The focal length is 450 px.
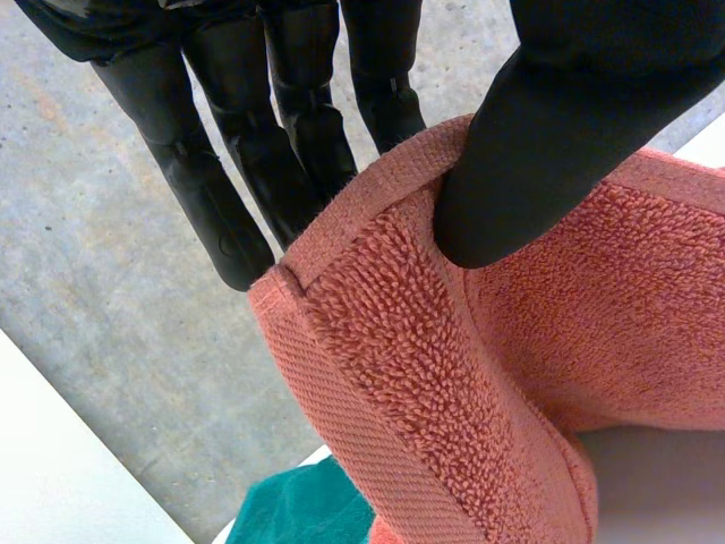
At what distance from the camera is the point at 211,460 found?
62.8 cm

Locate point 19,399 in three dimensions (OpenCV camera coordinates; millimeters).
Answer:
(-432, 156, 554)

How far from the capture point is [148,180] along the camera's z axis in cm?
60.3

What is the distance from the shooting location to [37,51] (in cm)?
57.5

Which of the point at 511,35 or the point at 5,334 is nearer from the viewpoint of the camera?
the point at 5,334

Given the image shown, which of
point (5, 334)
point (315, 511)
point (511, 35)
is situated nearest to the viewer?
point (315, 511)

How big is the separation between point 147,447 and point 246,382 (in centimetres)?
15.9

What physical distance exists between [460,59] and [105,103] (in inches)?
20.02

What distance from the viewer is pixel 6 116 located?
0.571m

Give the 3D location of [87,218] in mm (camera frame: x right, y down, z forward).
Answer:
(-370, -77, 591)

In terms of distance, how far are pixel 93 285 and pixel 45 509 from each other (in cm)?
26.9

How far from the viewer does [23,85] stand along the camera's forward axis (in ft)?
1.879

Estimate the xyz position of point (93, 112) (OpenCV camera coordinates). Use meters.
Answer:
(-0.361, -0.218, 0.588)

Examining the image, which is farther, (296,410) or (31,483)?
(296,410)

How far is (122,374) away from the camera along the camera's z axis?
60.5 cm

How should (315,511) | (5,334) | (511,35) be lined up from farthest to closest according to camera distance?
(511,35) > (5,334) > (315,511)

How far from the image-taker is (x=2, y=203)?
573 mm

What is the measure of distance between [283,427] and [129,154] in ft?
1.432

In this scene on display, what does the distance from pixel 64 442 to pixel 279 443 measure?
0.892ft

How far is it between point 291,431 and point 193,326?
206mm

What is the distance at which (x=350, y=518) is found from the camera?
0.360 m

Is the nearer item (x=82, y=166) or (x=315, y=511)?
(x=315, y=511)

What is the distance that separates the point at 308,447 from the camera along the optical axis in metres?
0.651
